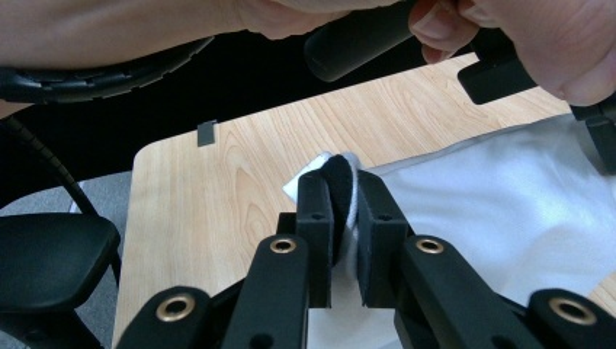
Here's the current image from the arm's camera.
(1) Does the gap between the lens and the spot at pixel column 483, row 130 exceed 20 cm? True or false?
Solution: True.
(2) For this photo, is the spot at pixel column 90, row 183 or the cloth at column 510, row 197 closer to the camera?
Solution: The cloth at column 510, row 197.
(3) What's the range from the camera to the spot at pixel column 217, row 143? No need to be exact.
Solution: Roughly 39 cm.
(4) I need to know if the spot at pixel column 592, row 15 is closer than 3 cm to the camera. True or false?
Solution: False.
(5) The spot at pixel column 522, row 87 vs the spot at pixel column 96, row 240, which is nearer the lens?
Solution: The spot at pixel column 522, row 87.
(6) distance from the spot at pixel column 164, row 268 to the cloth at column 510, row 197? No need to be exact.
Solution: Roughly 27 cm.
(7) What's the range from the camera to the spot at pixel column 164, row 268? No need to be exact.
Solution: Roughly 27 cm.
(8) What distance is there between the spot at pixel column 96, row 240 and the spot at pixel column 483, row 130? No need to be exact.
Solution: Roughly 41 cm.
